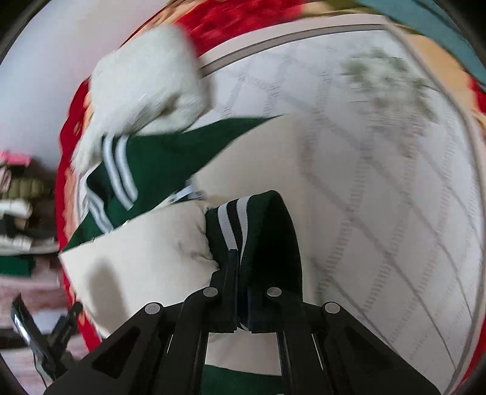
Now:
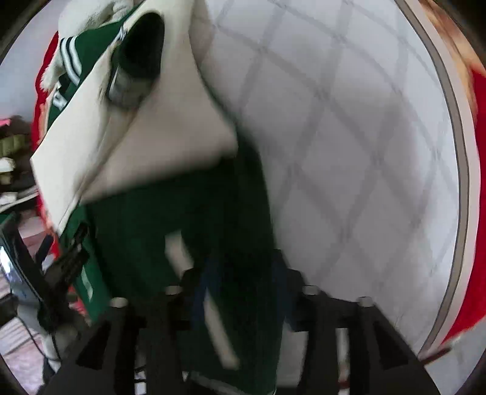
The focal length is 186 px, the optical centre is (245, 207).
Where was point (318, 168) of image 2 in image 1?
[379, 298]
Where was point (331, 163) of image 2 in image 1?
[388, 293]
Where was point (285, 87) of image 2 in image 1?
[362, 238]
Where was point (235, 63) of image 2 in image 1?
[321, 210]
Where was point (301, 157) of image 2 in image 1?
[369, 293]
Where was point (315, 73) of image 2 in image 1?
[384, 223]
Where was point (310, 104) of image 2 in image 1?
[380, 252]
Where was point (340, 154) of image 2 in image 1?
[394, 286]
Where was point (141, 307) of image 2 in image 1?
on the gripper
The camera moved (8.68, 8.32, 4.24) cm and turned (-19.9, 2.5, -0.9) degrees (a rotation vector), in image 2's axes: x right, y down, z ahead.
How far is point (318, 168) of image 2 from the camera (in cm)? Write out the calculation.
In image 1: (379, 298)
Lens distortion: too large to triangulate
Depth ≈ 15.3 cm
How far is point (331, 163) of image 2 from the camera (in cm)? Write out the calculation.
In image 1: (388, 293)
Lens distortion: too large to triangulate
Depth ≈ 14.7 cm
